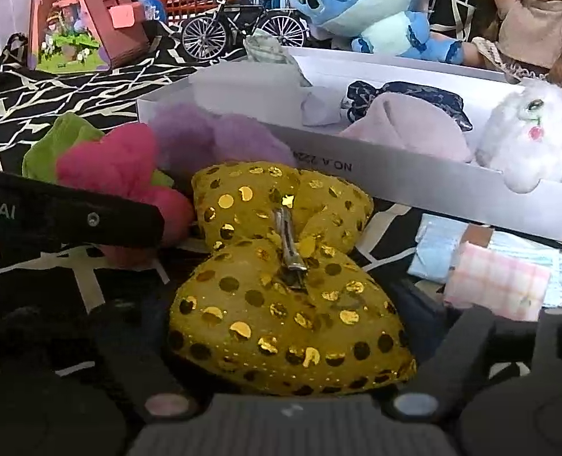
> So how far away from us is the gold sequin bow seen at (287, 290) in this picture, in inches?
5
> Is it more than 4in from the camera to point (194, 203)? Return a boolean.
True
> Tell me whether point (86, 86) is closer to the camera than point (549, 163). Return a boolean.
False
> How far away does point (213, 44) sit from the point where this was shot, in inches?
22
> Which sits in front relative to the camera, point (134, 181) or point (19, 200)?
point (19, 200)
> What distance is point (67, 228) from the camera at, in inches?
5
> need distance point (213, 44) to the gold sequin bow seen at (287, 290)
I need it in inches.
21
